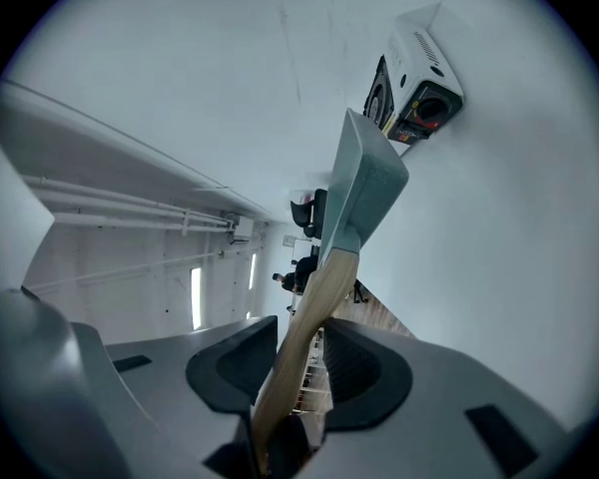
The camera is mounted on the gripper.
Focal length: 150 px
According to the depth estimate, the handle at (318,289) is 0.10 m from the camera.
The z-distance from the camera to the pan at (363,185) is 0.08 m.
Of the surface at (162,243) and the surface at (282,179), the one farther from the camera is the surface at (162,243).
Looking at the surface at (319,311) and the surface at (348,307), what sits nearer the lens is the surface at (319,311).
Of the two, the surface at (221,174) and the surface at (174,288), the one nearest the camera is the surface at (221,174).
